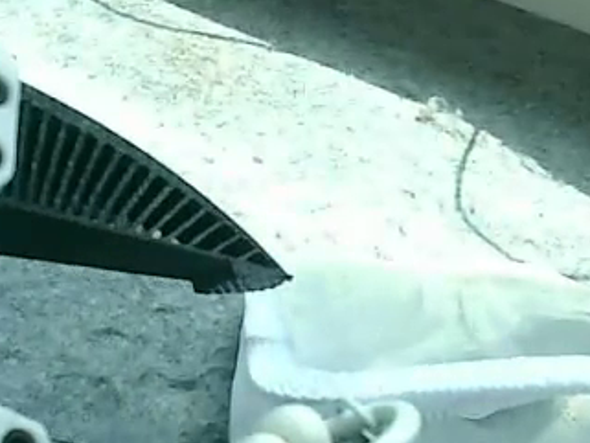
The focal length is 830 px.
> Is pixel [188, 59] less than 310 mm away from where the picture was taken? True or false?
False
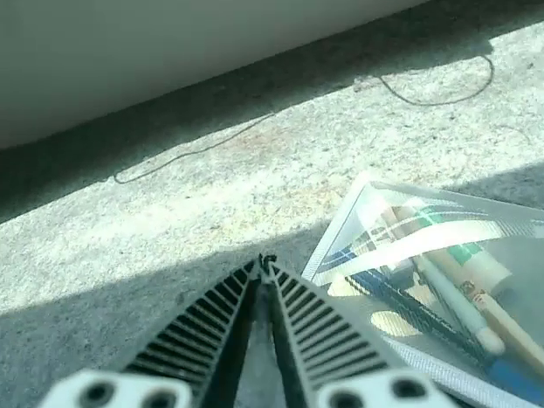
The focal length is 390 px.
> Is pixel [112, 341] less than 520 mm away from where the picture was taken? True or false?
True
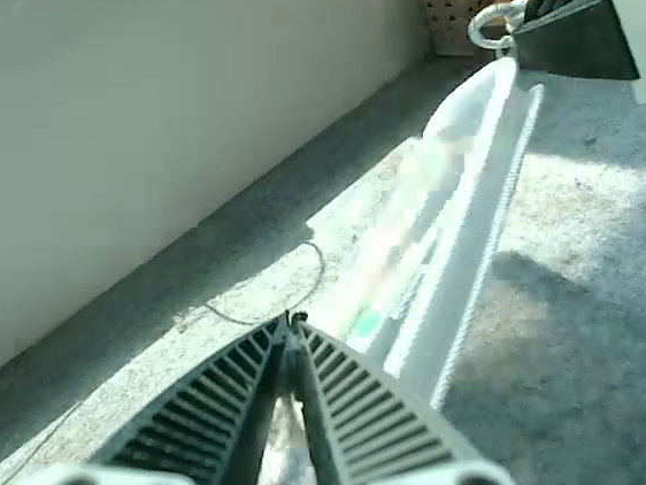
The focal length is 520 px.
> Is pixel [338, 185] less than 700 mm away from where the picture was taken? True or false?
True
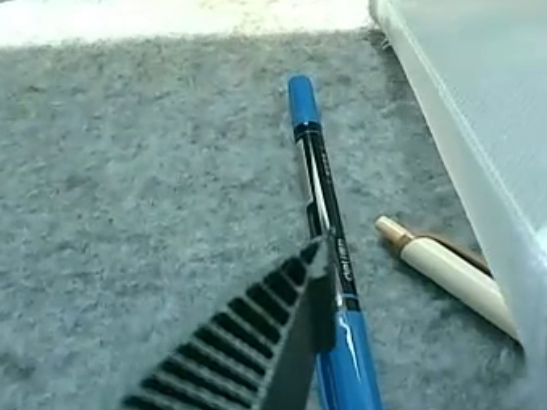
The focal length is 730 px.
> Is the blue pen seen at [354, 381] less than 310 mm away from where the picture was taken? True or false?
True
